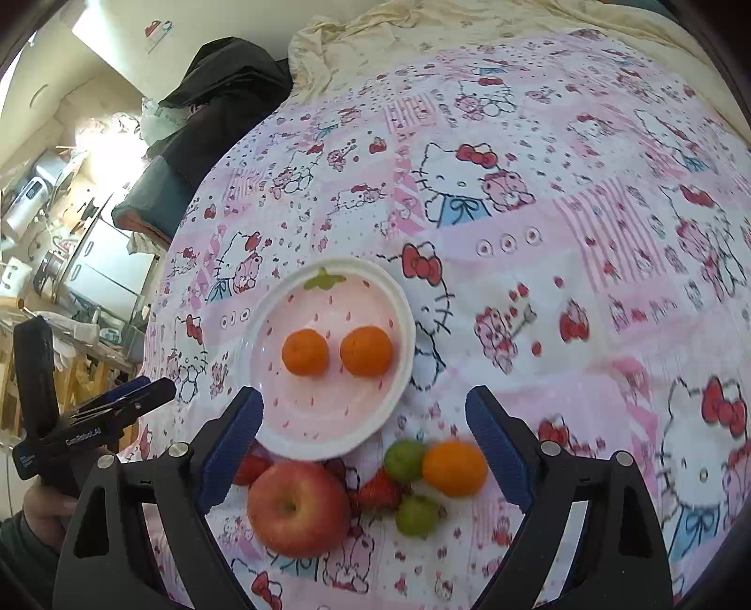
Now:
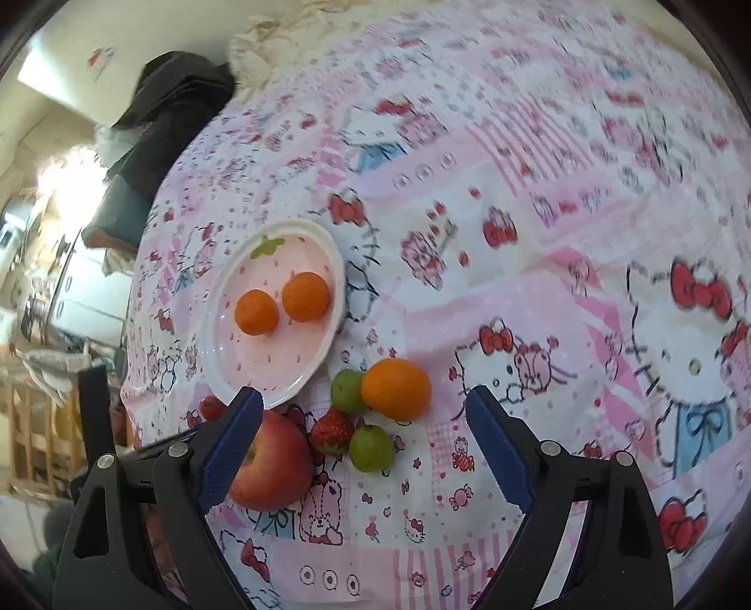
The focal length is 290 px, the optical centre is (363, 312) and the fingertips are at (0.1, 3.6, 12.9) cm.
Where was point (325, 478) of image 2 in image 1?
[359, 531]
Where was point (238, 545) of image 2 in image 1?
[250, 574]
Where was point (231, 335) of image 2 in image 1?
[270, 365]
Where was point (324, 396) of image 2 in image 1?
[372, 457]
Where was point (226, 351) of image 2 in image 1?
[263, 382]
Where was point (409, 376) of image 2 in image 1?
[468, 457]
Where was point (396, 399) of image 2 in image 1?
[451, 478]
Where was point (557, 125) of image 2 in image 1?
[639, 220]
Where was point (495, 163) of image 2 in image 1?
[581, 253]
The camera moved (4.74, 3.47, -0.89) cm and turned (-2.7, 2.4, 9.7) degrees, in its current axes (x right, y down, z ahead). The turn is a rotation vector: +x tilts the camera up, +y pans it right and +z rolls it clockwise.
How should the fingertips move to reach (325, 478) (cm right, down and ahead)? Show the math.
Same point in image 1: (359, 531)
Lens distortion: too large to triangulate
Depth ≈ 19.4 cm
Right of the camera ≈ -3.0 cm
Down from the camera ≈ 12.7 cm
From the fingertips = (right, down, depth) − fingertips = (-3.0, 12.7, 19.4) − (0.1, 3.6, 12.9) = (-3.1, 9.1, 6.5) cm
Between the fingers? no
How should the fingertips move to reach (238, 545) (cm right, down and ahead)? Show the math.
Same point in image 1: (250, 574)
Lens distortion: too large to triangulate
Depth ≈ 19.1 cm
Right of the camera ≈ -12.1 cm
Down from the camera ≈ 22.4 cm
From the fingertips = (right, down, depth) − fingertips = (-12.1, 22.4, 19.1) − (0.1, 3.6, 12.9) = (-12.2, 18.8, 6.2) cm
Between the fingers? no
